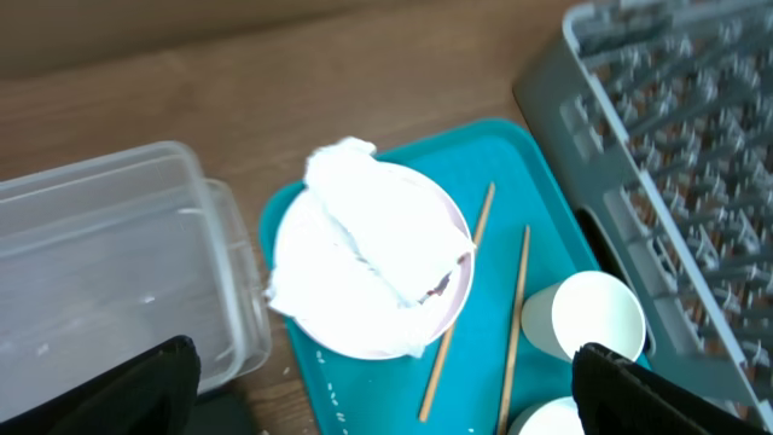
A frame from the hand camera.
If the gripper shifted slightly left, as seen from its camera, would its distance to the cup become smaller or larger?
[A] smaller
[B] larger
[B] larger
From the camera's view, if the gripper moved a little rightward, would the space between it and the cup get larger or smaller?
[A] larger
[B] smaller
[B] smaller
